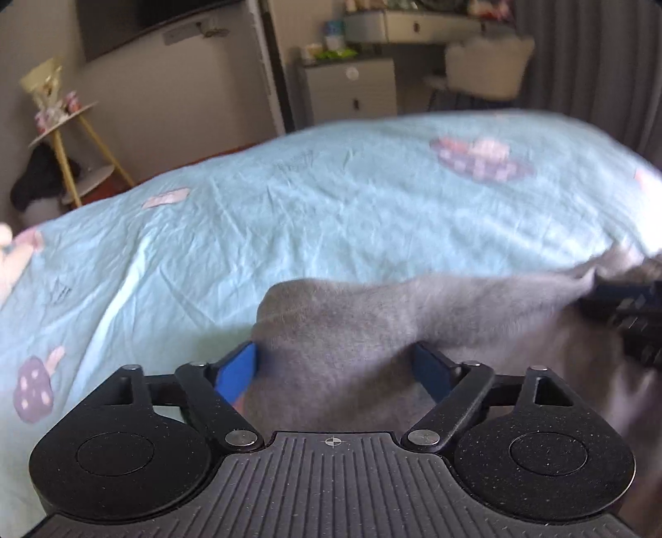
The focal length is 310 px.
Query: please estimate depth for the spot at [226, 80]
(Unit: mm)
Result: 1350
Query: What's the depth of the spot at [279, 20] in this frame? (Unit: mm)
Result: 1136
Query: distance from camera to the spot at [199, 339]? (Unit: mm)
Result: 221
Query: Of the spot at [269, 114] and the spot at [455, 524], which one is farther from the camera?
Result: spot at [269, 114]
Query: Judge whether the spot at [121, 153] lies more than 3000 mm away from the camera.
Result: no
